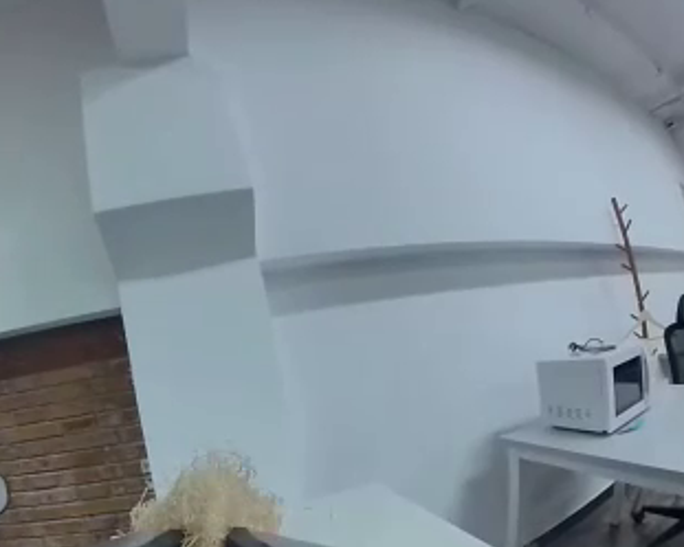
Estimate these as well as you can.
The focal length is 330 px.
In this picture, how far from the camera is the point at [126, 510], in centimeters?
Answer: 69.7cm.
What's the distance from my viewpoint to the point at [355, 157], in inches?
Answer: About 47.2in.
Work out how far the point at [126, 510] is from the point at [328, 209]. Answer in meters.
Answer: Best guess: 1.157m.
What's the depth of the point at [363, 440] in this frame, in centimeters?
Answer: Close to 107.3cm.
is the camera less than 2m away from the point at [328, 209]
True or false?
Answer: True.
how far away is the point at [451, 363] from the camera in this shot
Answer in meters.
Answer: The depth is 1.299m.
